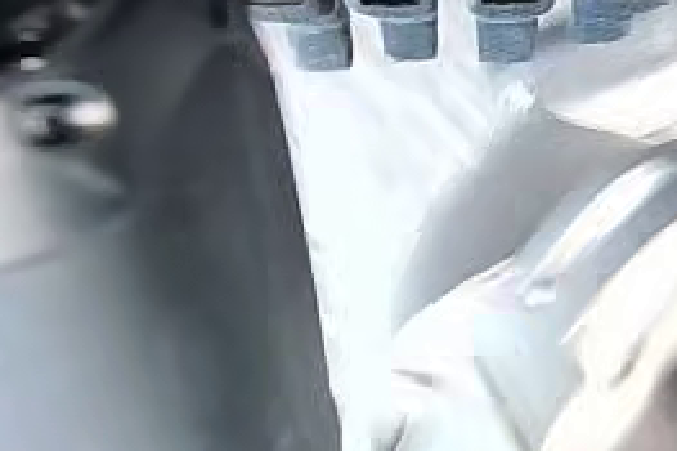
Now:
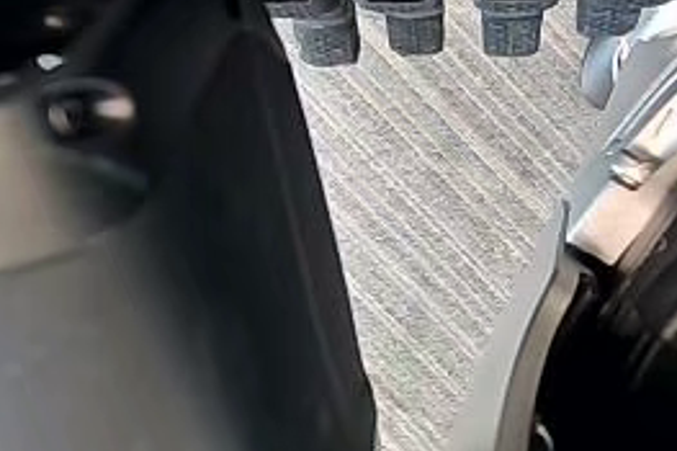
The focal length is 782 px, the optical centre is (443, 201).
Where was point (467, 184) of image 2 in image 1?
hidden
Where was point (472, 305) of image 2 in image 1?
out of view
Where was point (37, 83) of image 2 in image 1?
on the gripper
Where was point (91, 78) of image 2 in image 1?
on the gripper
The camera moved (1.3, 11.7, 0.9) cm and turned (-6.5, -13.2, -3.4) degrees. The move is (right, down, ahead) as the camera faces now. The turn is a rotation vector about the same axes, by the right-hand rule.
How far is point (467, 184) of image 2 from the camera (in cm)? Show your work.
Match in image 1: hidden, so can't triangulate
Estimated depth ≈ 70.4 cm
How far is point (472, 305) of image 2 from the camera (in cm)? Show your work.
Match in image 1: out of view, so can't triangulate
Estimated depth ≈ 74.6 cm
